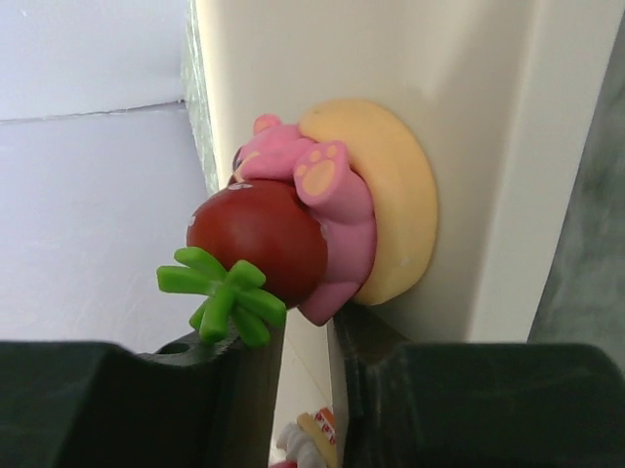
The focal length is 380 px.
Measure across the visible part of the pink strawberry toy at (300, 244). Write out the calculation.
Physical size ≈ 6.4 cm
Edges: (257, 120), (327, 321)
Size in pixels = √((327 − 257)² + (321 − 120)²) = 213 px
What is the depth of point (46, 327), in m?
0.435
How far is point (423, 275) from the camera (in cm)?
10.2
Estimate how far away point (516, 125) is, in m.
0.069
